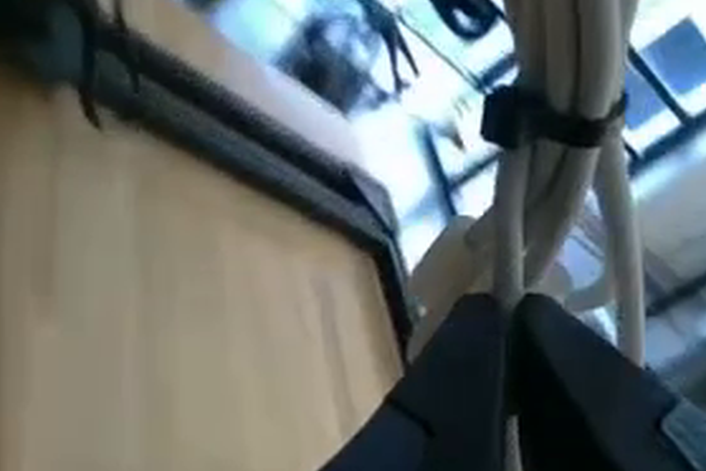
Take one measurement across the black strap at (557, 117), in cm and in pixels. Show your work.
Real size ≈ 1.8 cm
Endpoints: (482, 117), (618, 117)
Size in pixels = 618 − 482 = 136 px
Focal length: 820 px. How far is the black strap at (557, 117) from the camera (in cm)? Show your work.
Depth = focal length × real size ÷ size in pixels = 820 × 1.8 ÷ 136 = 10.9 cm
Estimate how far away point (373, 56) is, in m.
3.464
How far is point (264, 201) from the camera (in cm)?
63.9
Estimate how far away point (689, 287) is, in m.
3.987
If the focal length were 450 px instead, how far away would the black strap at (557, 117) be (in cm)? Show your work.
Depth = focal length × real size ÷ size in pixels = 450 × 1.8 ÷ 136 = 6.0 cm
